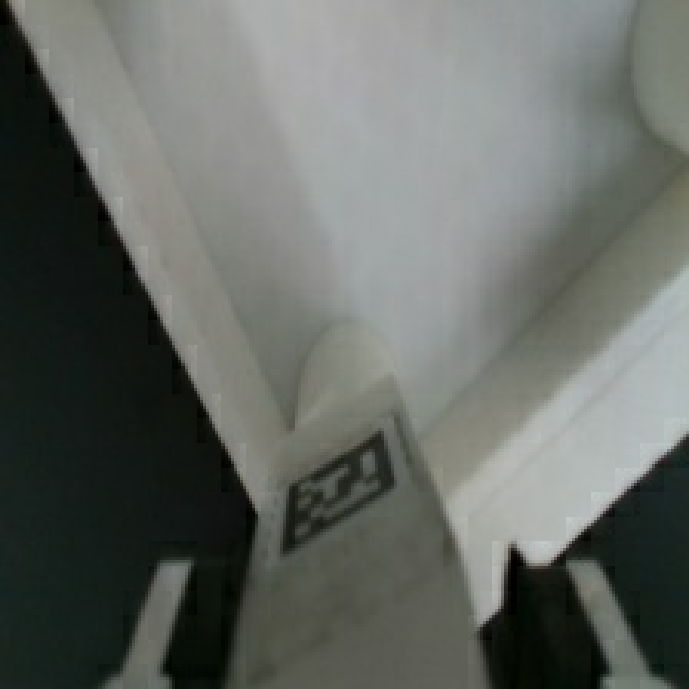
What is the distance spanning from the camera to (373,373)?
0.13 m

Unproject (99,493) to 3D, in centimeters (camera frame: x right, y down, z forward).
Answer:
(-8.6, 3.0, 16.8)

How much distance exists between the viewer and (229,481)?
0.17 metres

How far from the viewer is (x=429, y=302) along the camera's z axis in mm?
150

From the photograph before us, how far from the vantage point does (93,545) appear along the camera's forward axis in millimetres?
173

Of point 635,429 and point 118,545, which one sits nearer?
point 635,429

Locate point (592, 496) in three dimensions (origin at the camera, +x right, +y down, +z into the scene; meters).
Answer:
(0.067, 0.024, 0.134)

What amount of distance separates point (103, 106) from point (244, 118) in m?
0.04

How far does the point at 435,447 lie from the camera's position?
15.0 cm

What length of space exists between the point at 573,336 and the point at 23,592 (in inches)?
7.59

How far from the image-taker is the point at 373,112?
0.452 ft

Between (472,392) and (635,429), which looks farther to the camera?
(472,392)

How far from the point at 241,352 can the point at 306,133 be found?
41mm

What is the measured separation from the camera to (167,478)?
16.7 cm

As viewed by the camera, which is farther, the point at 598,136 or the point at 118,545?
the point at 118,545

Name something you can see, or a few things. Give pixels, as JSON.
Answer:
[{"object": "leg", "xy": [346, 493]}]

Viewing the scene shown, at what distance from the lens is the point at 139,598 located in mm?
178

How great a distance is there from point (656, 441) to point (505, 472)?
40 millimetres
